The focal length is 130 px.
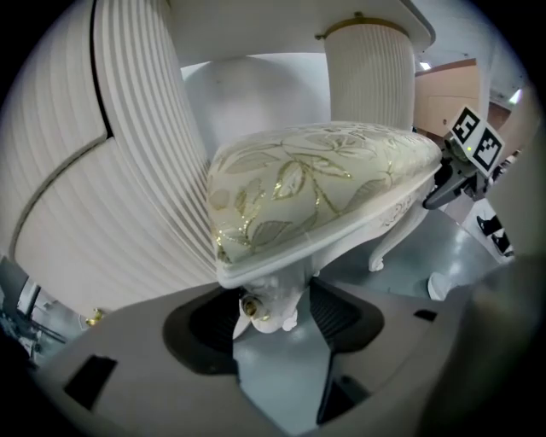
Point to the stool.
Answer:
(315, 183)

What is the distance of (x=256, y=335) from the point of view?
0.304 metres
